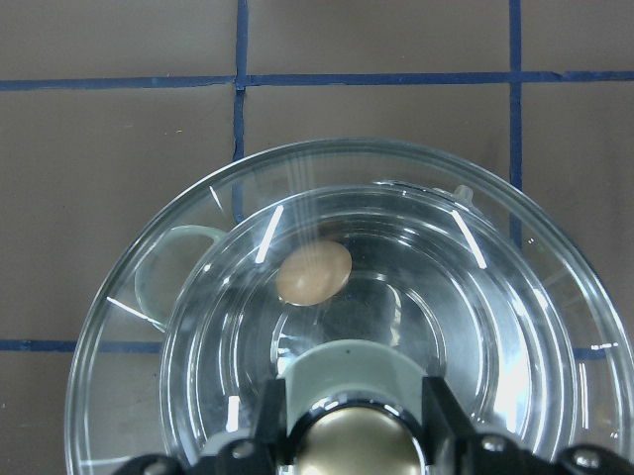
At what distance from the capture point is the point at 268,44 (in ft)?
1.337

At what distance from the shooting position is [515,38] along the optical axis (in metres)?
0.396

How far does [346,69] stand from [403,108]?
0.061m

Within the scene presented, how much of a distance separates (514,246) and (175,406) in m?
0.197

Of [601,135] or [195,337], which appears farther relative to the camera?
[601,135]

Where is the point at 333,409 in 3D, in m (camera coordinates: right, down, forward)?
(0.003, 0.056, 0.147)

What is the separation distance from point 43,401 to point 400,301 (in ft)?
1.090

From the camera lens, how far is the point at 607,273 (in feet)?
1.256

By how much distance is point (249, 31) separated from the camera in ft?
1.342

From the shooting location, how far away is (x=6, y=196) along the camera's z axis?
0.414 metres

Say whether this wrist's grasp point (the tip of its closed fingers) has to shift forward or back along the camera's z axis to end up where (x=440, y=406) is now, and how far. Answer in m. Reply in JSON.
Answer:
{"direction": "back", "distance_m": 0.026}

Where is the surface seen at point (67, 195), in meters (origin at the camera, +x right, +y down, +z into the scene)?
(-0.229, -0.035, 0.411)

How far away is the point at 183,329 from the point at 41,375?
0.800 feet

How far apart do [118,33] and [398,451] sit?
1.403 feet

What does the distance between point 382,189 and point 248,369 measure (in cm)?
14.1

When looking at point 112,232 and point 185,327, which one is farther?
point 112,232

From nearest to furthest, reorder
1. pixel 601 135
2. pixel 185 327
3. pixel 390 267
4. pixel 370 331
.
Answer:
pixel 185 327
pixel 390 267
pixel 370 331
pixel 601 135

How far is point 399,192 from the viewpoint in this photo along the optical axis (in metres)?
0.239

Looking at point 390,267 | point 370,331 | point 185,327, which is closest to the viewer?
point 185,327

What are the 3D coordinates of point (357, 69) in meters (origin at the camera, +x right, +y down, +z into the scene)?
(0.030, -0.145, 0.402)

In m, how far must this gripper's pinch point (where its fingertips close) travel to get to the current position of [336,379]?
0.011

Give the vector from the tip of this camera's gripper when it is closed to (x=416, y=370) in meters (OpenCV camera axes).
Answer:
(0.025, -0.008, 0.014)

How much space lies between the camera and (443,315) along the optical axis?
28.9 cm

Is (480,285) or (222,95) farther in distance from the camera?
(222,95)

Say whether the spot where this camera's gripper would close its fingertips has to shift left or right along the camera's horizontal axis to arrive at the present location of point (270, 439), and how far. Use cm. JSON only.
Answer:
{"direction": "left", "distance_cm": 2.4}

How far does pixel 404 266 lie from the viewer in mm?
283

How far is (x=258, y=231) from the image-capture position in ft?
0.828
